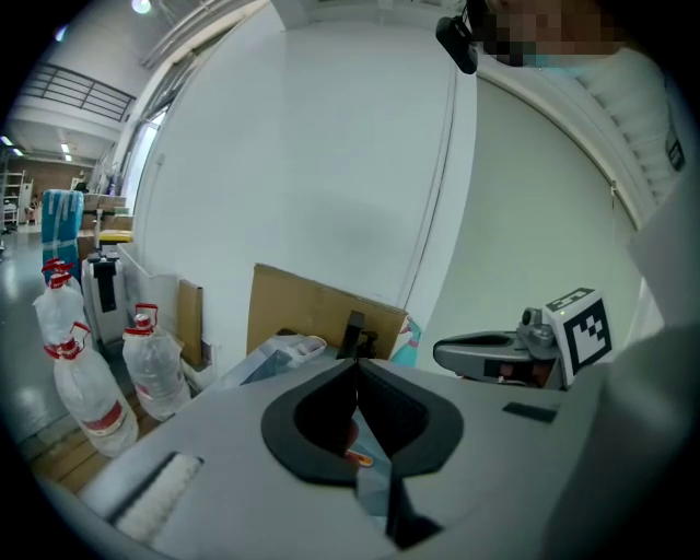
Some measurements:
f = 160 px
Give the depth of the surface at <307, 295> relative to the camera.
about 58.1 centimeters

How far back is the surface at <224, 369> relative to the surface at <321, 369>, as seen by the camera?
about 65.5 centimeters

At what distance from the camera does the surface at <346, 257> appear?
about 57.0 centimeters

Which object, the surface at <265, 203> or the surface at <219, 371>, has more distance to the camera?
the surface at <219, 371>

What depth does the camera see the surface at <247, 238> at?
about 61.3 centimeters

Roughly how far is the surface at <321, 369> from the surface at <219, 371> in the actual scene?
about 113.9 centimeters

